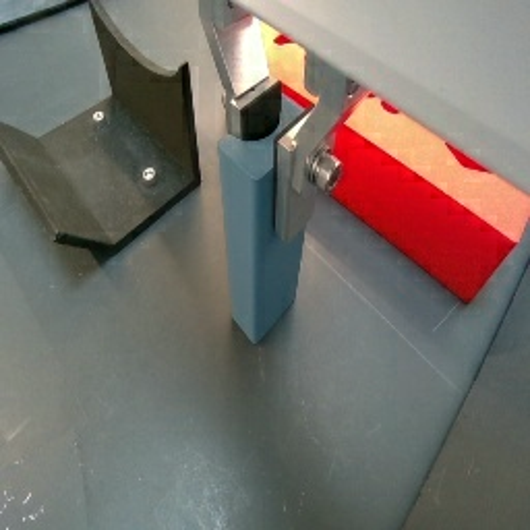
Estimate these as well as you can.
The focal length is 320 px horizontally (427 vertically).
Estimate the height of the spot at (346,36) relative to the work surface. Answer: 0.145 meters.
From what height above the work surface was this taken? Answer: 0.180 meters.
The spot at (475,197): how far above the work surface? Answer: 0.050 meters.
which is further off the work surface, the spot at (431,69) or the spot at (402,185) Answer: The spot at (431,69).
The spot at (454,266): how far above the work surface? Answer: 0.016 meters.
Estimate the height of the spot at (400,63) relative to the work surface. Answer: 0.146 meters.
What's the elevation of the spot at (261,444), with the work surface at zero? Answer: 0.000 meters.
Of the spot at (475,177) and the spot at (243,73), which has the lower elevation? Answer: The spot at (475,177).
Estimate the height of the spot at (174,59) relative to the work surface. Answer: 0.000 meters.
